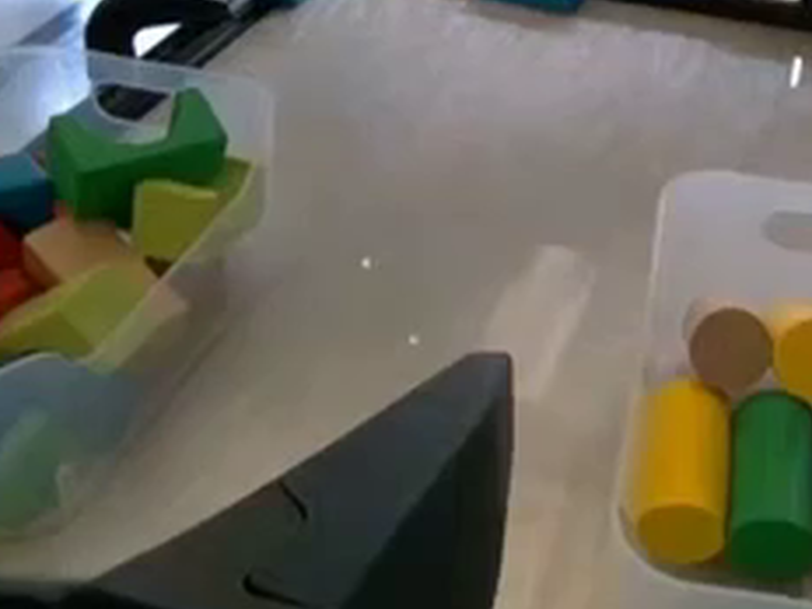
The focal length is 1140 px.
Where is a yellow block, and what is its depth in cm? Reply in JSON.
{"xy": [677, 512], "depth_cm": 36.6}
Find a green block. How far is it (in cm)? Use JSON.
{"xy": [92, 162], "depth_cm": 42.3}
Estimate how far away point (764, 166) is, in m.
0.600
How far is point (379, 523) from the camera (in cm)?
6.8
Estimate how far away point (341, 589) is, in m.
0.060
